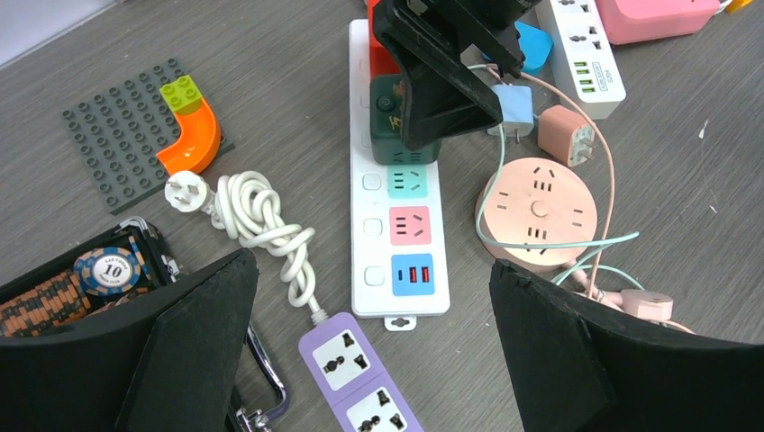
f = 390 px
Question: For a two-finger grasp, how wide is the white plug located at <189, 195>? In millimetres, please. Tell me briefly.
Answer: My estimate is 39 mm.

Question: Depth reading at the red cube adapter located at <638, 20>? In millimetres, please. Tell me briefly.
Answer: I'd estimate 395 mm.

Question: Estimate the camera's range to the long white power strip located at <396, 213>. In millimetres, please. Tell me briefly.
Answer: It's about 334 mm away.

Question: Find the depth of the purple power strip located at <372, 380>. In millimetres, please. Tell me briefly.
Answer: Approximately 290 mm.

